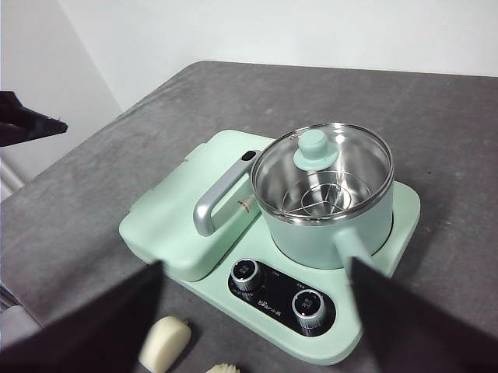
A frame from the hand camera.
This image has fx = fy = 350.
Scanning the photo from top to bottom, which of the steamer seen at <323, 187> or the smooth bun seen at <165, 343> would you reach last?
Answer:
the smooth bun
If a line-scan sensor read this frame column by column starting from the right edge, which would it capture first, the steamer seen at <323, 187> or the smooth bun seen at <165, 343>?
Answer:
the steamer
If the steamer seen at <323, 187> were in the middle of the frame, which direction, right or left, would the camera turn to put the smooth bun seen at <165, 343> there instead?
Answer:
left
